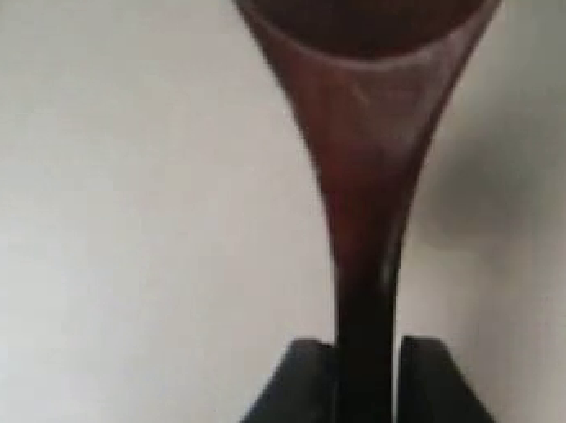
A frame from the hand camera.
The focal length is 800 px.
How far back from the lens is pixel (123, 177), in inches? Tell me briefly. Pixel (123, 177) appears at a camera distance of 5.6 inches.
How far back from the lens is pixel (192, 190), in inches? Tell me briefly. Pixel (192, 190) appears at a camera distance of 5.6 inches.
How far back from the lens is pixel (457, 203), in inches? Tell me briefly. Pixel (457, 203) appears at a camera distance of 5.5 inches.
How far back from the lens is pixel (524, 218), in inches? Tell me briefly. Pixel (524, 218) appears at a camera distance of 5.6 inches.
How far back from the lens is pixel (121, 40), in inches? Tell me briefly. Pixel (121, 40) appears at a camera distance of 5.1 inches.
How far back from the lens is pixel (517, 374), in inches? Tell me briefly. Pixel (517, 374) appears at a camera distance of 6.2 inches.
